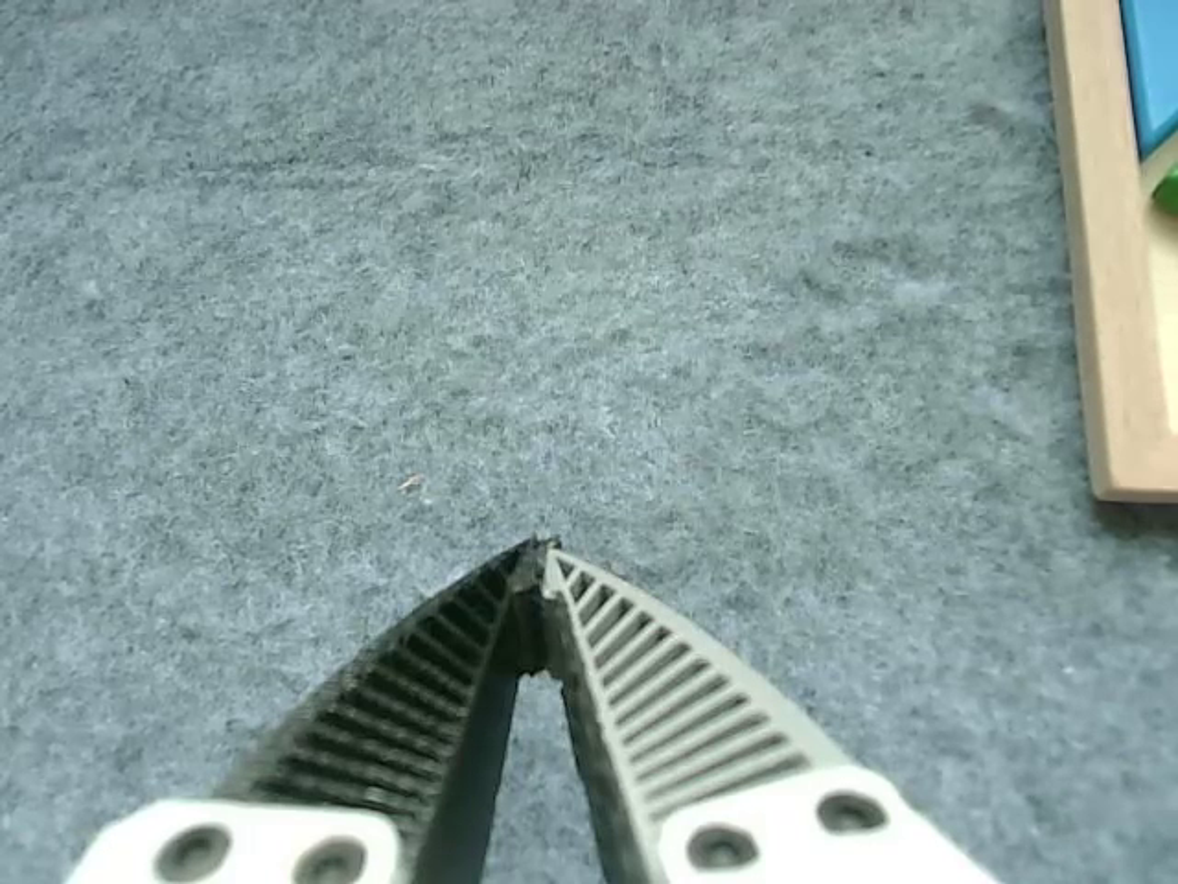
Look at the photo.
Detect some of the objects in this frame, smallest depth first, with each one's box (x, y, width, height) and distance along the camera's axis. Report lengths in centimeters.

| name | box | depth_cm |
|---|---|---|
| wooden tray | [1045, 0, 133, 503] | 14.4 |
| green block | [1152, 164, 26, 51] | 14.8 |
| blue block | [1121, 0, 57, 157] | 15.4 |

